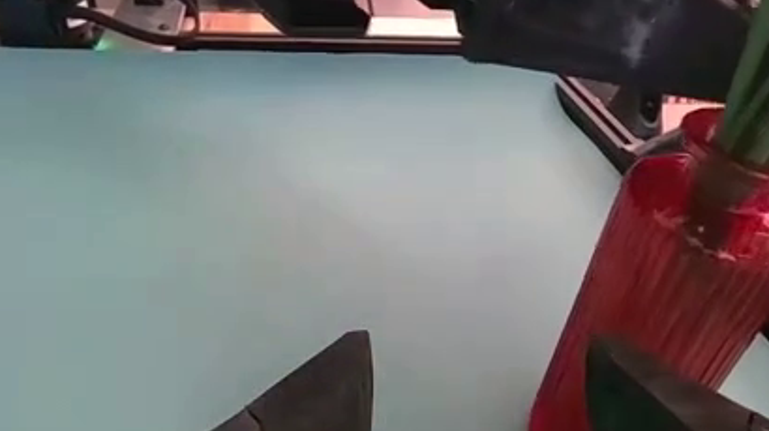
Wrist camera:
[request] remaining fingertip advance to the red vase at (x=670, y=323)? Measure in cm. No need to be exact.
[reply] 6 cm
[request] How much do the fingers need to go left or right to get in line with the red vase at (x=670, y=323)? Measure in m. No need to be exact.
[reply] right: 0.06 m
